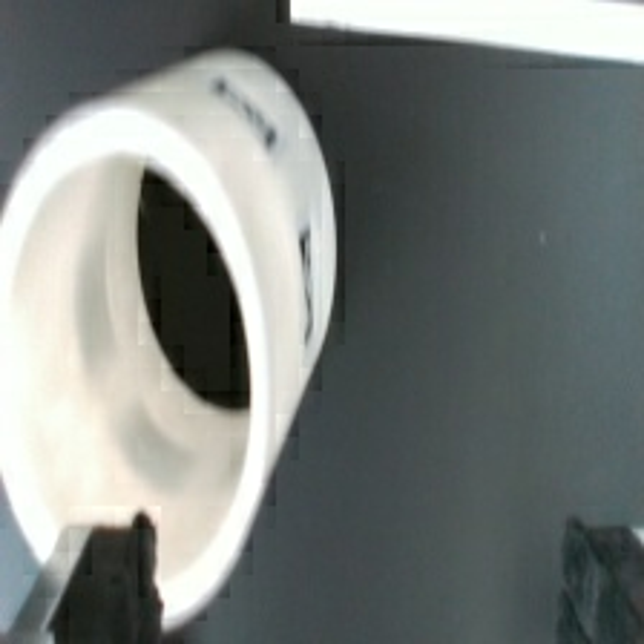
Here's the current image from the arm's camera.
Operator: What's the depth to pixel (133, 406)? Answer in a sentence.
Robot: That's 16.1 centimeters.
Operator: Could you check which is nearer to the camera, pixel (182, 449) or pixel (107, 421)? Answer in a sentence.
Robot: It's pixel (107, 421).
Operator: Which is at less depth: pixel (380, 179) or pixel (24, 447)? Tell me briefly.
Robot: Looks like pixel (24, 447).
